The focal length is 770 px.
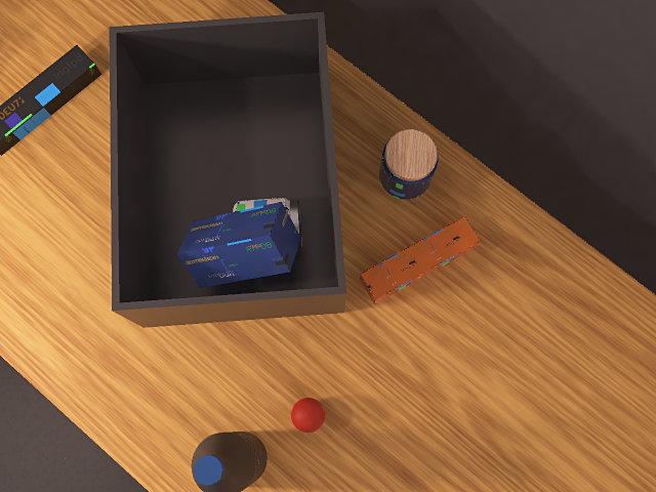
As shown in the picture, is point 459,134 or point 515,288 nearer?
point 515,288

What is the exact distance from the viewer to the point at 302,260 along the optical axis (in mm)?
1161

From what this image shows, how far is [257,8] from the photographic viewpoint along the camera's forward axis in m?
1.262

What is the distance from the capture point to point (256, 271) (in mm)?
1023

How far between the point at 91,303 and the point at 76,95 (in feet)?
1.116

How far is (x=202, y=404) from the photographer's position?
111.6 cm

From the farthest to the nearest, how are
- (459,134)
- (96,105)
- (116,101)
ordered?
1. (459,134)
2. (96,105)
3. (116,101)

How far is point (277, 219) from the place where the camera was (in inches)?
39.48

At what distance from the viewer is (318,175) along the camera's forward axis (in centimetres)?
119.2

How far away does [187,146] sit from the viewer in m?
1.204

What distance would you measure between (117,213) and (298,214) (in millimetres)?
251

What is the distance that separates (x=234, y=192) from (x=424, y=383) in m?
0.410

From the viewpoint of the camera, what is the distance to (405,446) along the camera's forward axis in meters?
1.101

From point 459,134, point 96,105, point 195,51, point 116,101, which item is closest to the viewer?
point 116,101

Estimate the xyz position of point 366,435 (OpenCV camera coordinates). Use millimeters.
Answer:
(55, 273, 1105)

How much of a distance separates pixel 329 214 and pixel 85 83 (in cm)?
44.4

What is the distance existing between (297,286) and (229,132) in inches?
10.63

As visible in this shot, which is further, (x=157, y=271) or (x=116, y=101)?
(x=157, y=271)

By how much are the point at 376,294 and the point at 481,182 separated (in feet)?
0.820

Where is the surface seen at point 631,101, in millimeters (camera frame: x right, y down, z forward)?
(426, -202, 1073)

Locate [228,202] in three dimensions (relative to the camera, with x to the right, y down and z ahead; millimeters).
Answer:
(-154, -67, 1183)

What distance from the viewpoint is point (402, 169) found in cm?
109.2

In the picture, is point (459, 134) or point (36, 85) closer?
point (36, 85)
